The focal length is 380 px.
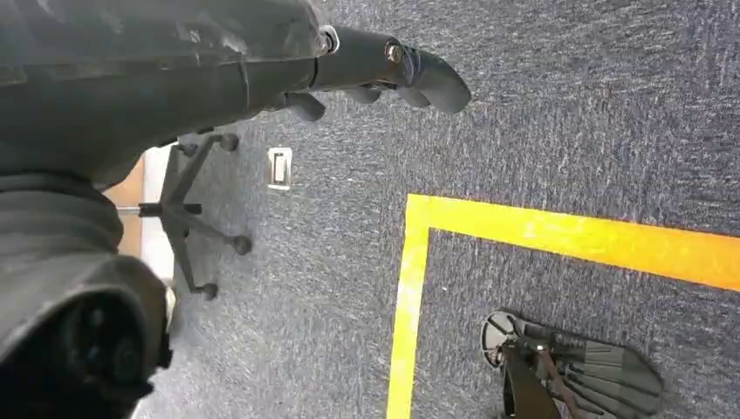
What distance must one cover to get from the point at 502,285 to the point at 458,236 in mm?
125

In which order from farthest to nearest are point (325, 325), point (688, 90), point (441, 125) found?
point (325, 325) > point (441, 125) > point (688, 90)

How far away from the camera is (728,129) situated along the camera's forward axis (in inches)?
18.21

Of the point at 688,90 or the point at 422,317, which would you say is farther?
the point at 422,317

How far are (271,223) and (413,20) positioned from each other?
0.778m

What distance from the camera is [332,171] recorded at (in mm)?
1038

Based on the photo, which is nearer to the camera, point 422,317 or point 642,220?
point 642,220

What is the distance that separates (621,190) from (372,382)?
70.9cm

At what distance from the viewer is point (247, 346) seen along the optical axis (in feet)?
4.764

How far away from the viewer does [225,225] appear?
1558 millimetres

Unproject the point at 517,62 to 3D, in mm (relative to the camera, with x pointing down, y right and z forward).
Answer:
(-260, 259, 657)

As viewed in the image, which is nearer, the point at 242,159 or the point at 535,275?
the point at 535,275

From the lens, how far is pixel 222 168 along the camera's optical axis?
1.559 meters

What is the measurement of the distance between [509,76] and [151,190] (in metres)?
1.889

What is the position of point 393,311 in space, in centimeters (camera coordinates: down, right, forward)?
(23.3, 5.7, 88.7)

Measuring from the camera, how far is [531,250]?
2.109ft

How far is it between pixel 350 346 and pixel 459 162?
571 millimetres

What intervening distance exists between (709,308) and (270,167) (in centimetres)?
114.1

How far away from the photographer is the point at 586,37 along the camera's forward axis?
577mm

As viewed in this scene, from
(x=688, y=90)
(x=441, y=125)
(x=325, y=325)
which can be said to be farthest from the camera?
(x=325, y=325)

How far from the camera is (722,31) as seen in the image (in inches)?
18.38

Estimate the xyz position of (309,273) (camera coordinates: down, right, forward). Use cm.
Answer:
(18.6, -17.7, 113.6)

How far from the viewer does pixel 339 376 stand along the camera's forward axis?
3.435ft
